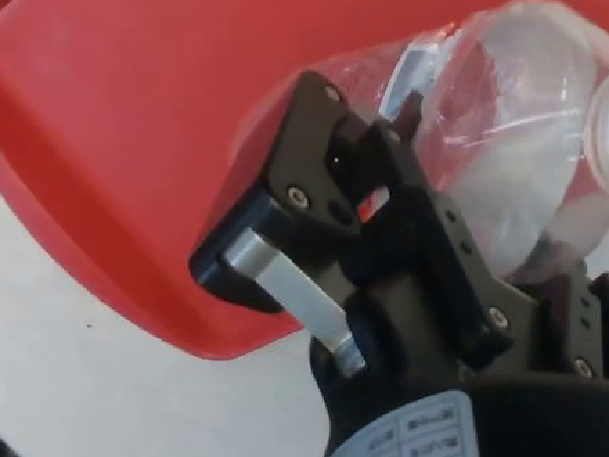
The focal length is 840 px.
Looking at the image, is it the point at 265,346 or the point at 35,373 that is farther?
the point at 35,373

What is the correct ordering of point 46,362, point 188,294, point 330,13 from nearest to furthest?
point 330,13, point 188,294, point 46,362

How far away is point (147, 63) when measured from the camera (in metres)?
0.476

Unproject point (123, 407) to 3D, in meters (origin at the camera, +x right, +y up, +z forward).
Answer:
(-0.133, -0.133, 0.625)

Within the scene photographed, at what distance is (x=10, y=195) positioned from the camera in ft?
1.678

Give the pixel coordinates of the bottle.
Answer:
(518, 139)

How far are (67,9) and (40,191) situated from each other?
0.107 m

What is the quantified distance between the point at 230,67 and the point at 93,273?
0.159m

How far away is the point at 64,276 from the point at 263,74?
0.700ft

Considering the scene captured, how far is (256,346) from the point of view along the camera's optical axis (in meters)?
0.543

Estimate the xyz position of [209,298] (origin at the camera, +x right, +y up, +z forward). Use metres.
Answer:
(-0.062, -0.046, 0.551)

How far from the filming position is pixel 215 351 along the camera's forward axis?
1.806 ft

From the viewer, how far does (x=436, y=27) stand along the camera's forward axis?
1.373ft

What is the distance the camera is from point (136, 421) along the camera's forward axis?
2.065ft

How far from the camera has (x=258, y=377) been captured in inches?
22.75

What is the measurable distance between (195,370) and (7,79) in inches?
8.85

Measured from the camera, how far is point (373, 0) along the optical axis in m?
0.423

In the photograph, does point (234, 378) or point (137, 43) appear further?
point (234, 378)

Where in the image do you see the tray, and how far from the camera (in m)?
(241, 71), 0.462 m
